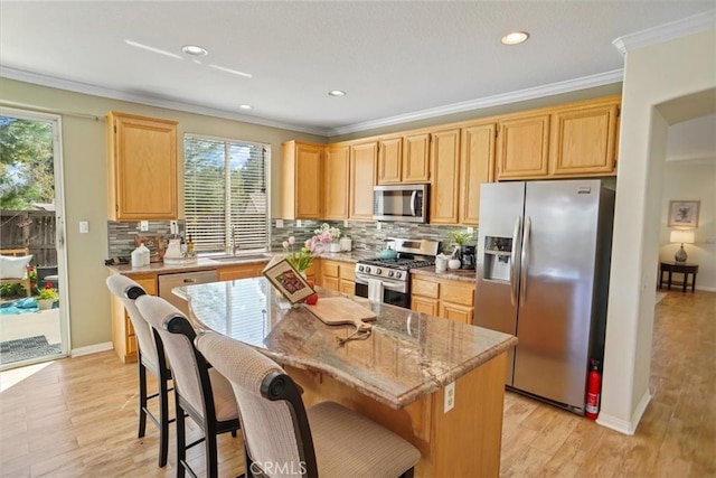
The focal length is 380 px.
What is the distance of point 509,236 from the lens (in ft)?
10.0

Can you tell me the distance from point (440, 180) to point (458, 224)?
0.50 meters

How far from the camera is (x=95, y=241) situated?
12.5ft

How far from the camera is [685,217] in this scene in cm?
796

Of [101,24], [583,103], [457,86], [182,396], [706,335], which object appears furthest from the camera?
[706,335]

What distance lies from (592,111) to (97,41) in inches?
144

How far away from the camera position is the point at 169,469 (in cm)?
214

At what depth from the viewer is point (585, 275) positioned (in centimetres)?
269

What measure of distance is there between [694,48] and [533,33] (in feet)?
3.01

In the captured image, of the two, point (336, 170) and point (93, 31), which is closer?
point (93, 31)

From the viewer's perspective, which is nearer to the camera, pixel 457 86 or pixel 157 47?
pixel 157 47

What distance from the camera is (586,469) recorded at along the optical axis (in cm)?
221

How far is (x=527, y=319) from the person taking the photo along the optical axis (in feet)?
9.75

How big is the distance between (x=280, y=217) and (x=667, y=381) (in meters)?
4.53

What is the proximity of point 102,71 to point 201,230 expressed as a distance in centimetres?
190

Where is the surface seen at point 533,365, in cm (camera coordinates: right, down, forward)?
(137, 99, 297)

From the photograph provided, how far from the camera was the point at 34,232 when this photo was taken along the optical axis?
11.6ft

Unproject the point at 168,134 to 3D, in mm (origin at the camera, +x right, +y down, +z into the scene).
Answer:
(-1940, -1064, 3885)

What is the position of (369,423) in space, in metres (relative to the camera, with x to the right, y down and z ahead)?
(0.05, 0.71, 1.46)

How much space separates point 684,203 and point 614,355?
24.6 ft

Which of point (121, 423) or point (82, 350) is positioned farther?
point (82, 350)

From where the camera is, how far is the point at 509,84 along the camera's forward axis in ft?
11.3

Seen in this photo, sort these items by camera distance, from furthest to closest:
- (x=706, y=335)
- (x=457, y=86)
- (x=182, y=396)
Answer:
(x=706, y=335) > (x=457, y=86) > (x=182, y=396)
